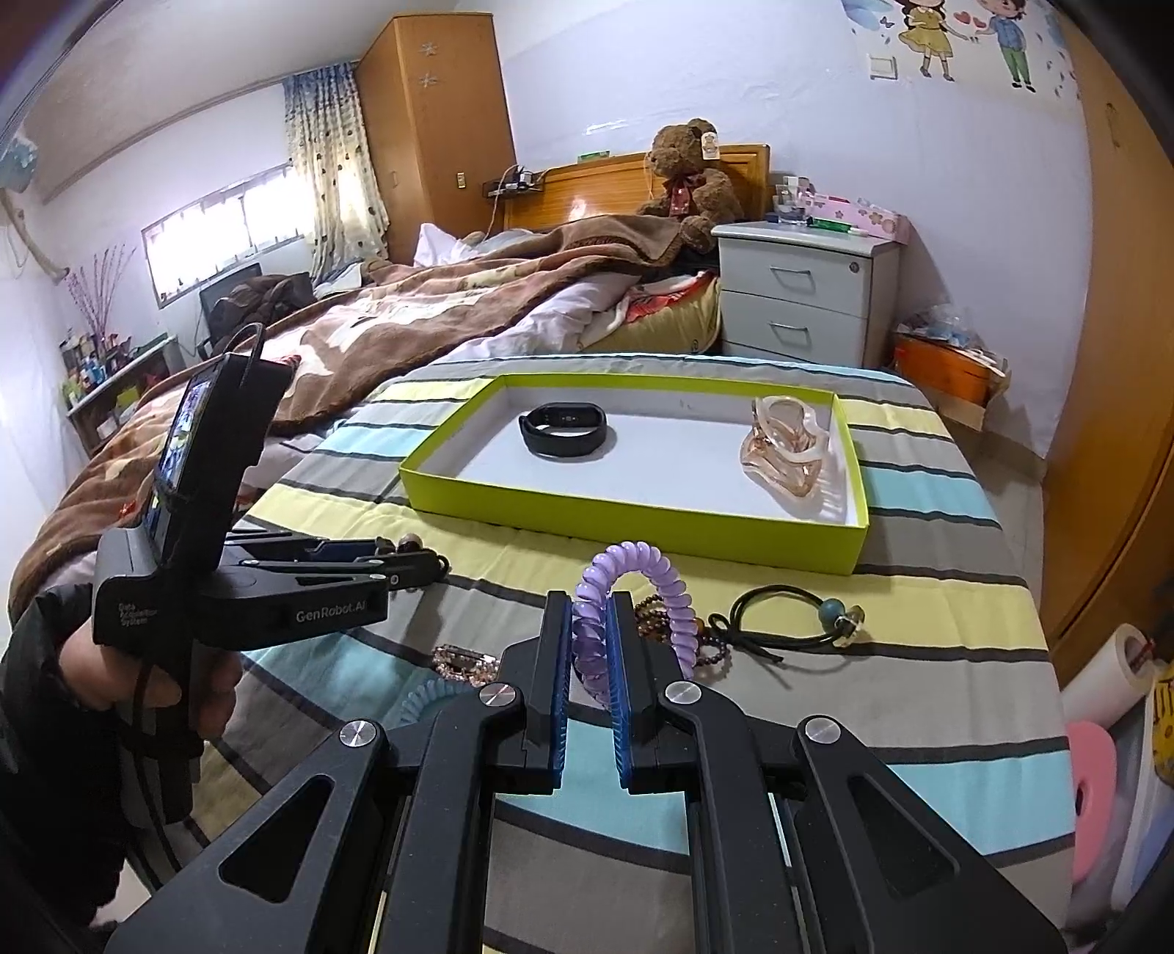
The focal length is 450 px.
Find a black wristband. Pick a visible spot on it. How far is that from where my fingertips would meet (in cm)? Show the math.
Where the fingertips would meet: pixel (587, 617), depth ≈ 12.9 cm
Black wristband: pixel (552, 415), depth ≈ 34.7 cm
Ahead = object depth − fingertip depth = 34.7 − 12.9 = 21.8 cm
Right of the fingertips ≈ -2.6 cm
Down from the fingertips ≈ -9.6 cm
Total distance = √(ahead² + right² + down²) = √(21.8² + (-2.6)² + (-9.6)²) = 24.0 cm
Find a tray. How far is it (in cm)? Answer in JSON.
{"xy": [666, 478], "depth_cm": 28.4}
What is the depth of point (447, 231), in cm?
190.1
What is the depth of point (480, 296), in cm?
110.7
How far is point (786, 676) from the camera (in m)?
0.168
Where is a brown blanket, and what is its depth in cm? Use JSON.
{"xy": [356, 339], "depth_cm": 85.9}
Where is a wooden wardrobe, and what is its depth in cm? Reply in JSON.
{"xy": [450, 144], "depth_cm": 168.0}
